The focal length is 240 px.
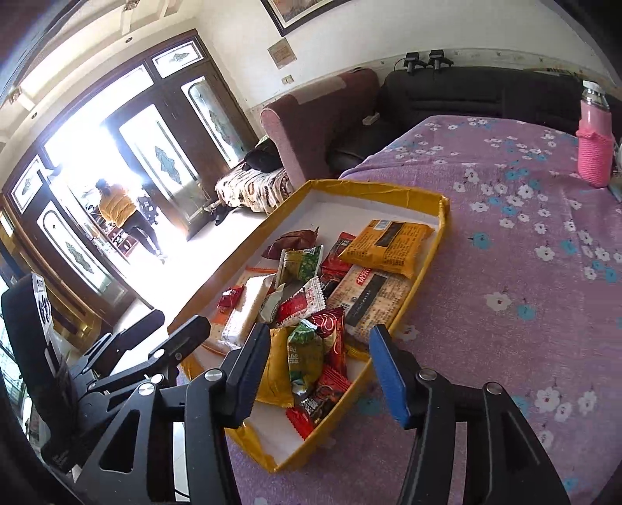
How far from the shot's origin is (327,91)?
1177 mm

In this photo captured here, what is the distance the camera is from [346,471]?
0.136 meters

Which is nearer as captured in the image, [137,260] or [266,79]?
[266,79]

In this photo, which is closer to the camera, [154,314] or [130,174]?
[154,314]

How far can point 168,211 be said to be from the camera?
251.4 centimetres

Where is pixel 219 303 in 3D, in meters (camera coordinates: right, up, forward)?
(-0.115, -0.043, 0.265)

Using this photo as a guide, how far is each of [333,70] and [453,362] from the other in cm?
229.6

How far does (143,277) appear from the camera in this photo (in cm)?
255.7

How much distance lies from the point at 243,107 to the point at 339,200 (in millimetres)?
3281

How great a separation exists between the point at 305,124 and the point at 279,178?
1.684 feet

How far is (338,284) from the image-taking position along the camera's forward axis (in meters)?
0.243

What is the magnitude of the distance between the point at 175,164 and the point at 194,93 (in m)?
0.990

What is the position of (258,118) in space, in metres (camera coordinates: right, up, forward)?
(-0.799, 2.014, 2.718)

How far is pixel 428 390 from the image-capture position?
0.069 metres

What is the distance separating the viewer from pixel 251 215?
2.411 m

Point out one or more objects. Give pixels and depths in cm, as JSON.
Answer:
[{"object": "green packet", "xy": [305, 355], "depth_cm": 18.3}]

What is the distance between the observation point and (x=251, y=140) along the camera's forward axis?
9.685 ft
